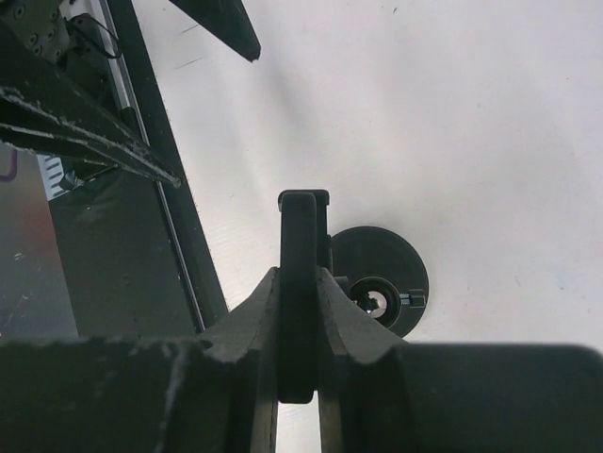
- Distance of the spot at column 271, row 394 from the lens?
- 0.091 m
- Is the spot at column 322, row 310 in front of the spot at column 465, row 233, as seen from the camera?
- yes
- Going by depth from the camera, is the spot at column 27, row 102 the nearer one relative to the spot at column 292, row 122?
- yes
